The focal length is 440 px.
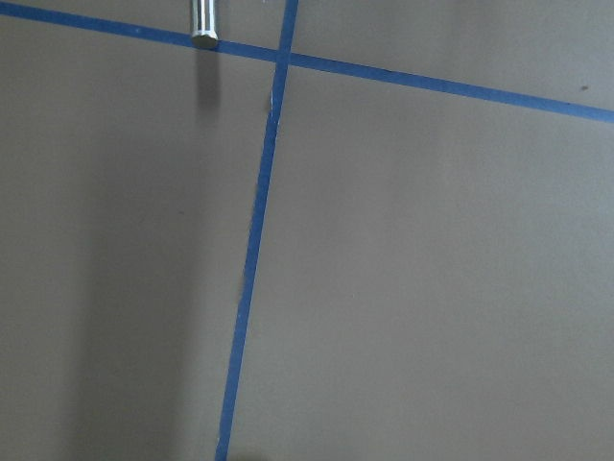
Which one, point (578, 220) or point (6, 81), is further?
point (578, 220)

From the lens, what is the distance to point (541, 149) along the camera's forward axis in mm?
388

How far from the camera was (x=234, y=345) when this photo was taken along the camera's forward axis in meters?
0.372

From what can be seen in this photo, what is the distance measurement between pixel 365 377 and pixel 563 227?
0.720 feet

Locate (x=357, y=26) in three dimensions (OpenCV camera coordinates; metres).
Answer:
(0.041, -0.170, 0.373)

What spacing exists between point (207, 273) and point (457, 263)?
213mm

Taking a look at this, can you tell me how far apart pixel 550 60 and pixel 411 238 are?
19.9 cm

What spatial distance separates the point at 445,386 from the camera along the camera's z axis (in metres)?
0.387

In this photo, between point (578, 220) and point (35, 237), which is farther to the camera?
point (578, 220)

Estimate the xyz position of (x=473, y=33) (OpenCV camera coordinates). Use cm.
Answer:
(14.2, -16.8, 38.1)

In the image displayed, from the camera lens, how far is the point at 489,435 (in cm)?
39.1

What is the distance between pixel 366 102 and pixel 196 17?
14.9cm

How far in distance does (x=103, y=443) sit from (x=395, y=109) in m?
0.371

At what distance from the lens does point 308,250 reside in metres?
0.375

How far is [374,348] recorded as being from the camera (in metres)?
0.381

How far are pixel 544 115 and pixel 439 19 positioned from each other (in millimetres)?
124

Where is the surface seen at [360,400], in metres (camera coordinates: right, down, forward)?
(0.045, 0.148, 0.381)

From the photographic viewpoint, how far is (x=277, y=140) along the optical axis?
1.215 feet

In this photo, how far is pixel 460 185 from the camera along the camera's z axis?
383mm

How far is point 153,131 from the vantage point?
36.2 centimetres

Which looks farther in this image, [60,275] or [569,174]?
[569,174]
